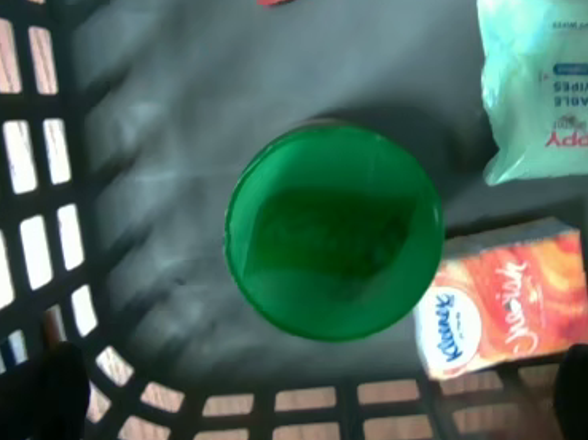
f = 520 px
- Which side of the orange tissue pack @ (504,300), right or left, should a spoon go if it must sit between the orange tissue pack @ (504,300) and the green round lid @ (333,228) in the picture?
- left
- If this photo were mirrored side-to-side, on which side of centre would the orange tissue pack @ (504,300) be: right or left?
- left
